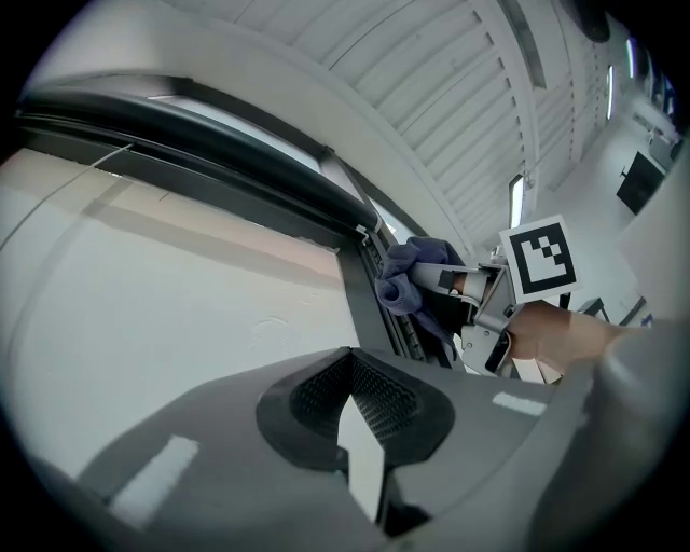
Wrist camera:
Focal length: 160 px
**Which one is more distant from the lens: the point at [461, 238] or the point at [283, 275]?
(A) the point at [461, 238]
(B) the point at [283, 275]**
A

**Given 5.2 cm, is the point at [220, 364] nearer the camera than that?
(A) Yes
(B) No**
B

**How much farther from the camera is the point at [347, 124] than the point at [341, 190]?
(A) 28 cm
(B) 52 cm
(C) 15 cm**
B

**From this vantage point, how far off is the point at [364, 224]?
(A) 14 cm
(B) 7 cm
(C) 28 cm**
C

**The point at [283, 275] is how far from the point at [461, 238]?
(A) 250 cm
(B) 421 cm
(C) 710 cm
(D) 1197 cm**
A

